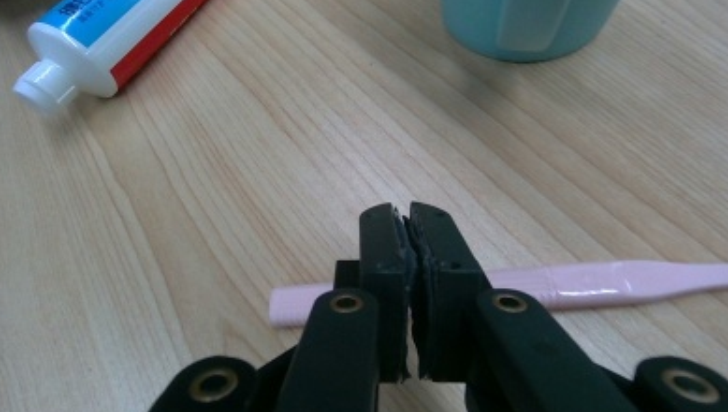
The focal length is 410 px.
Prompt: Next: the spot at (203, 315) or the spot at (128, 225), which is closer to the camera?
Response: The spot at (203, 315)

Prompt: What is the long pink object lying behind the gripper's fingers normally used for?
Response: It is normally used for brushing teeth.

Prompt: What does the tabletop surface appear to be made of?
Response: Light wood or wood-grain laminate

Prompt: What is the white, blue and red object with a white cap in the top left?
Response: It is a tube of toothpaste.

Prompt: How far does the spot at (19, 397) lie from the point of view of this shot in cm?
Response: 13.1 cm

